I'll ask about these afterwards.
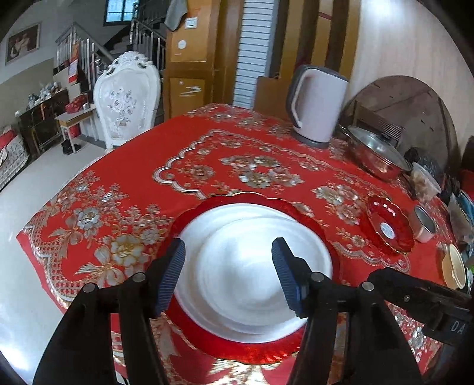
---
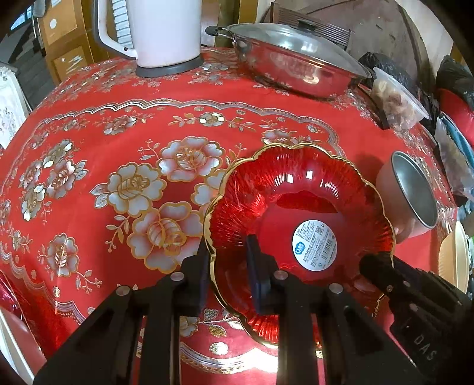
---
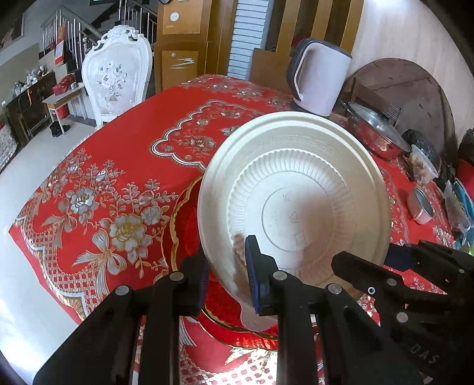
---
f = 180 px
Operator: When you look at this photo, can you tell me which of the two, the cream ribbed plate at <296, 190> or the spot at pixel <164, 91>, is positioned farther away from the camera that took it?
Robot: The spot at pixel <164, 91>
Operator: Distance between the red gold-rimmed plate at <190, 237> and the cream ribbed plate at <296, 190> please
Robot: 3.8 inches
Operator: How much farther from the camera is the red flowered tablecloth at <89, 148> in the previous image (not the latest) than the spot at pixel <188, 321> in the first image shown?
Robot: 2.0 inches
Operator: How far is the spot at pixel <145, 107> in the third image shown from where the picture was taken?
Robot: 15.9 inches
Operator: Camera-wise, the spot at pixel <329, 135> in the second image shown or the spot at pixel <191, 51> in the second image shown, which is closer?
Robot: The spot at pixel <329, 135> in the second image shown
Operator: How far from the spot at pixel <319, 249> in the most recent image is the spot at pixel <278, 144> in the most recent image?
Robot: 3.7 inches
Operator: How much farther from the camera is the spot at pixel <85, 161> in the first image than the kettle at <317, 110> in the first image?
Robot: 47.4 inches
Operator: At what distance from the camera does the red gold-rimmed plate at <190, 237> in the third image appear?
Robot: 5.7 inches
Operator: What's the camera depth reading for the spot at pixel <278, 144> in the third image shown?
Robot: 5.3 inches
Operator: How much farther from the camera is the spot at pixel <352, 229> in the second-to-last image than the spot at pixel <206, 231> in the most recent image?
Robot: 1.4 inches
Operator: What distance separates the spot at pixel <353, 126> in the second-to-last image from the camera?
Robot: 8.8 inches
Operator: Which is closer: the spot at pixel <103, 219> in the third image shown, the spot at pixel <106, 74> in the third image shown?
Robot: The spot at pixel <103, 219> in the third image shown
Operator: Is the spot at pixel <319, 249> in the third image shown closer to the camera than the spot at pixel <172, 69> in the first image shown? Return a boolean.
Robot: True
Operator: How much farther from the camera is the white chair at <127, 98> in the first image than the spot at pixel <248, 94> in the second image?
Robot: 19.5 inches
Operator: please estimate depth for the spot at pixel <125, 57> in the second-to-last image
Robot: 8.7 inches
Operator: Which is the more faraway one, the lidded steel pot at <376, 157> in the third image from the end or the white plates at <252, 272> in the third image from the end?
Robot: The lidded steel pot
